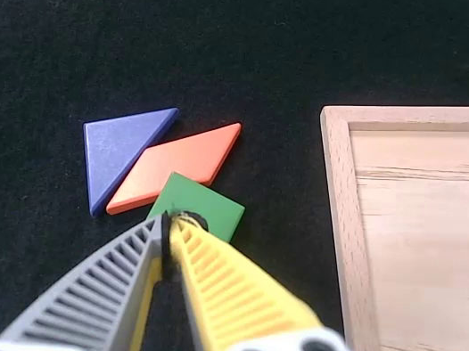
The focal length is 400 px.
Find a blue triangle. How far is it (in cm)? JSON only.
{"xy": [116, 141], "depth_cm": 18.9}
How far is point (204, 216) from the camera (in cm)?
16.8
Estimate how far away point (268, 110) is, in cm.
20.3
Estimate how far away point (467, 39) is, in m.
0.219
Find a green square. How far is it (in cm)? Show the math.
Position in the image: (181, 194)
Edges: (160, 194), (234, 231)
Size in pixels = sqrt((234 - 160)^2 + (231 - 194)^2) = 83 px
True size: about 3.4 cm
Distance = focal length * true size / size in pixels = 400 * 3.4 / 83 = 16.4 cm
